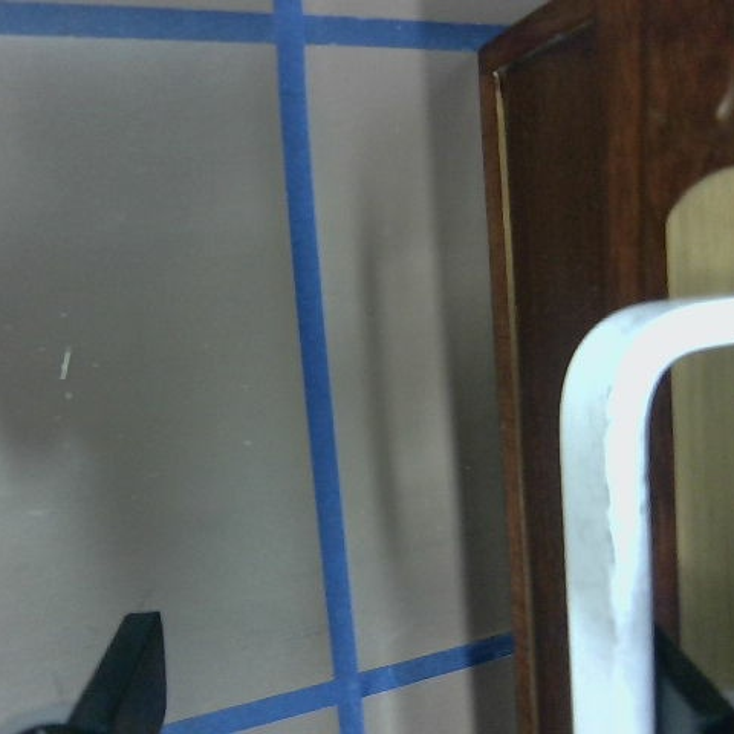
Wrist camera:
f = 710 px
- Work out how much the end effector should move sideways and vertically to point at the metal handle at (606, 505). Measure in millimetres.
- 40 mm to the right, 36 mm up
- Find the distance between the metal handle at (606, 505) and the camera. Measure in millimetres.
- 129 mm
